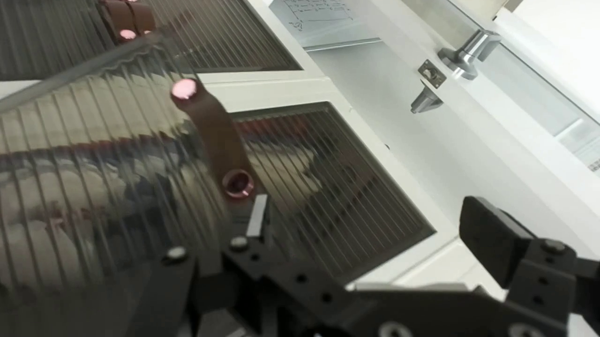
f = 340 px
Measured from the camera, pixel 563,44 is 275 cm away.
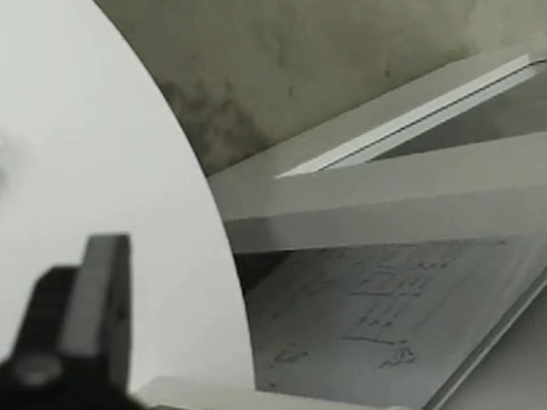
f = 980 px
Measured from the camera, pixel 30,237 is 71 cm away.
